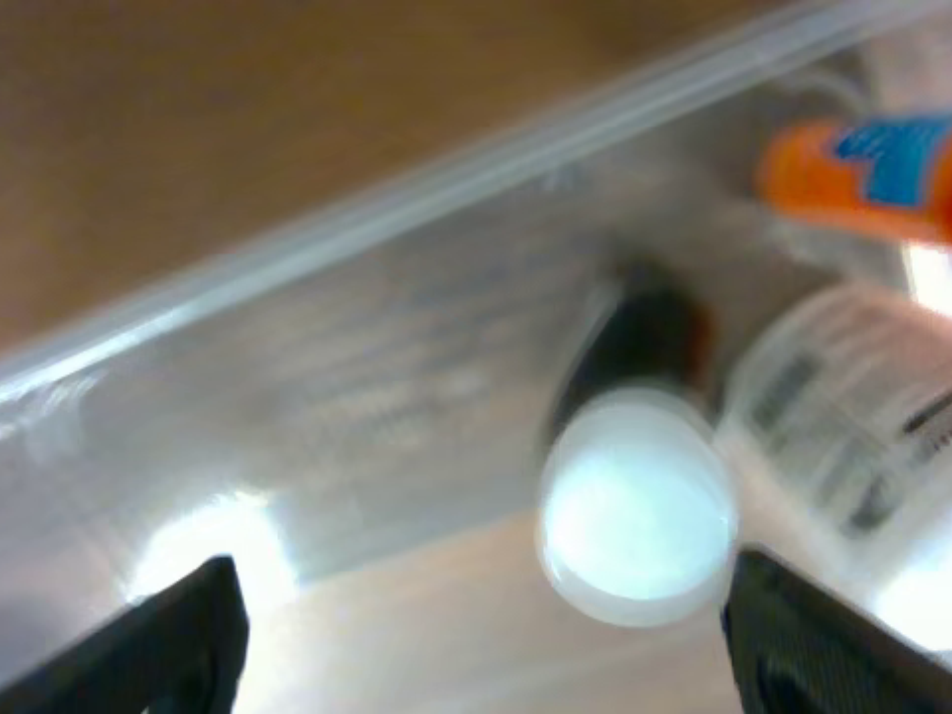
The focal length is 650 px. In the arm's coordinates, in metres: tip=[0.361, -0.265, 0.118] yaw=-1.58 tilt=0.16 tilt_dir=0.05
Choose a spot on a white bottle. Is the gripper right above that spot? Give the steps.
White bottle: pixel (941, 443)
Going straight down, the gripper lands at: (492, 351)
Gap right in the picture ≈ 0.089 m
Gap up in the picture ≈ 0.008 m (as if seen from straight overhead; perspective puts the point's pixel below the landing spot)
Picture right, in the arm's axes = (cos(yaw), sin(yaw)) = (cos(-1.58), sin(-1.58)) = (-0.009, -1.000)
Picture up, in the arm's axes = (-sin(yaw), cos(yaw)) = (1.000, -0.009)
Move = gap right × picture right + gap up × picture up = 0.089 × (-0.009, -1.000) + 0.008 × (1.000, -0.009) = (0.007, -0.089) m
New position = tip + move = (0.361, -0.265) + (0.007, -0.089) = (0.368, -0.354) m
Length of the move = √(0.007² + (-0.089)²) = 0.089 m
Lined up (within 0.02 m)? 0.089 ≥ 0.02, so no
